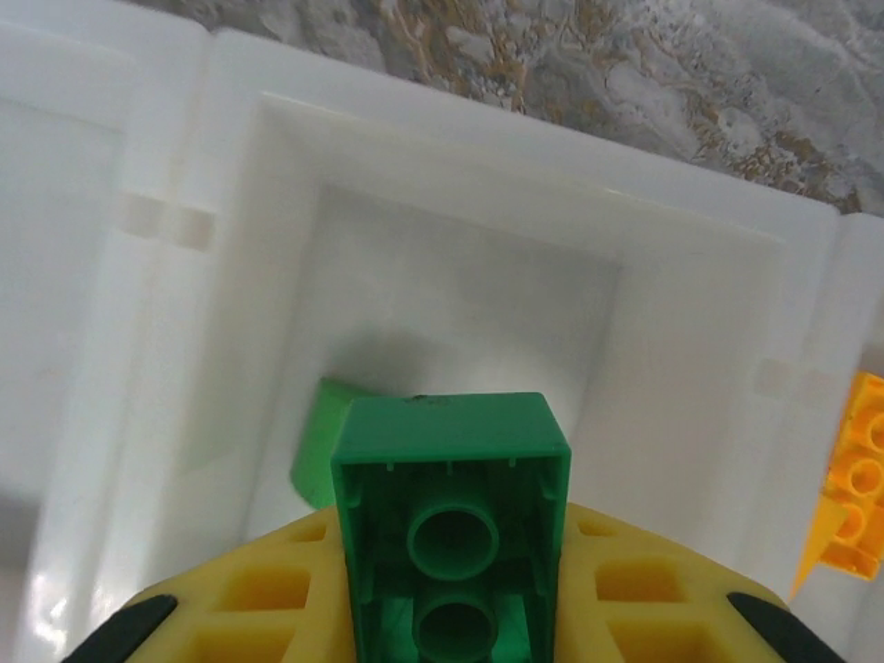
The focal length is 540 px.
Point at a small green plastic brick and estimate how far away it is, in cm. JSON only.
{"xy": [449, 456], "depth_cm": 6.8}
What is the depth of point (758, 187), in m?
0.100
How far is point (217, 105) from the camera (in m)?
0.092
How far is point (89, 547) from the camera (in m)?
0.097
